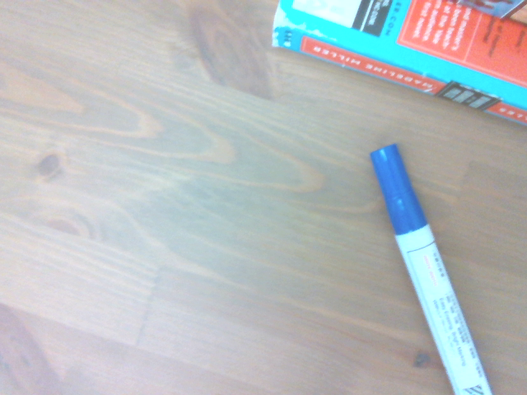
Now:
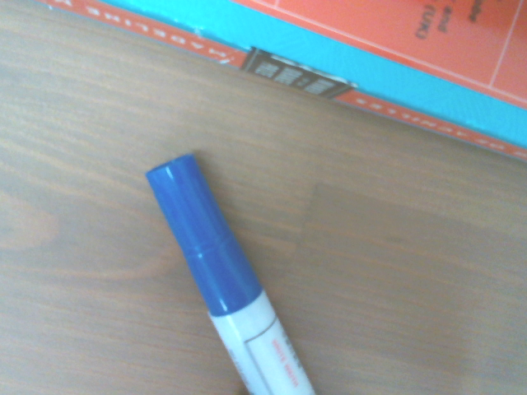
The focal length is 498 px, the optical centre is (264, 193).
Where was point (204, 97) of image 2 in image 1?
[408, 111]
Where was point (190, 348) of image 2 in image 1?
[390, 257]
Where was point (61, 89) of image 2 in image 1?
[333, 107]
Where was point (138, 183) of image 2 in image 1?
[368, 158]
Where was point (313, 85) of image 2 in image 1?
[476, 101]
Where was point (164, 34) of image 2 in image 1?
[401, 77]
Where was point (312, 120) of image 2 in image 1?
[469, 125]
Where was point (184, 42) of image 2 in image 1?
[410, 80]
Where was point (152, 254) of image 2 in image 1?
[373, 199]
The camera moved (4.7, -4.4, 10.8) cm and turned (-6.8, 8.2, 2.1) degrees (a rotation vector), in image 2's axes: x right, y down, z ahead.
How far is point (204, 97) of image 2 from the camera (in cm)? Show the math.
In image 1: (408, 111)
Lens distortion: small
With the camera's turn undone = (408, 111) rotated by (6.8, -8.2, -2.1) degrees = (332, 48)
Parallax in x = 332 − 204 = 128 px
Pixels from centre = 332 − 264 = 68 px
Depth = (focal length × move right − pixels from centre × move ahead) ÷ parallax = (498 × 4.7 − 68 × 10.8) ÷ 128 = (2340.6 − 734.4) ÷ 128 = 1606.2 ÷ 128 = 12.5 cm
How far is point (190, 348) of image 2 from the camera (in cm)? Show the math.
In image 1: (390, 257)
Lens distortion: small
With the camera's turn undone = (390, 257) rotated by (6.8, -8.2, -2.1) degrees = (317, 193)
Parallax in y = 193 − 348 = -155 px
Pixels from centre = 193 − 193 = 0 px
Depth = (focal length × move down − pixels from centre × move ahead) ÷ parallax = (498 × (-4.4) − 0 × 10.8) ÷ (-155) = (-2191.2 − 0) ÷ (-155) = -2191.2 ÷ (-155) = 14.1 cm
